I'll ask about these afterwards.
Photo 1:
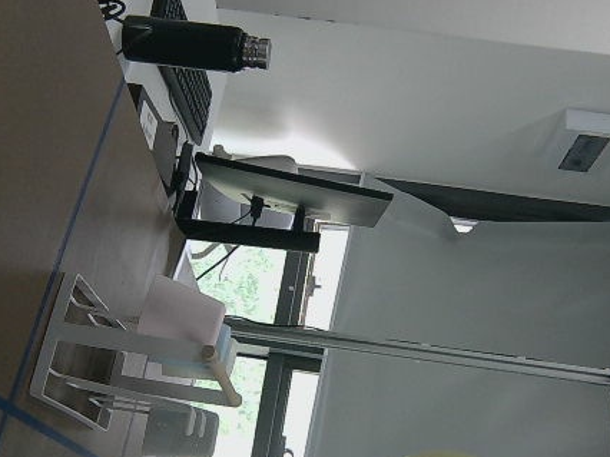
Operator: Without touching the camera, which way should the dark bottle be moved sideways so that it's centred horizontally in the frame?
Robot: Right.
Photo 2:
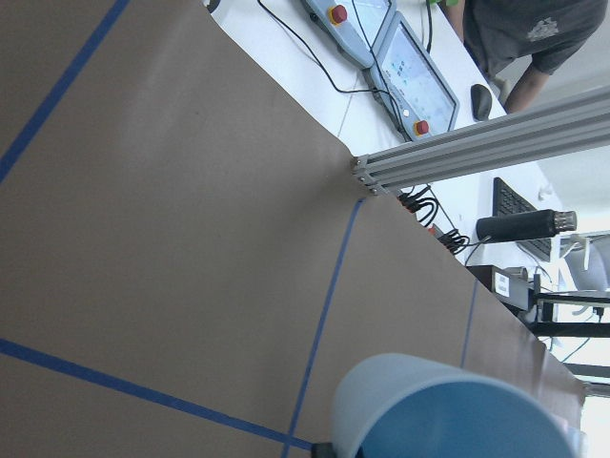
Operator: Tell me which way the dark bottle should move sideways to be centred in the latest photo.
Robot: Left.
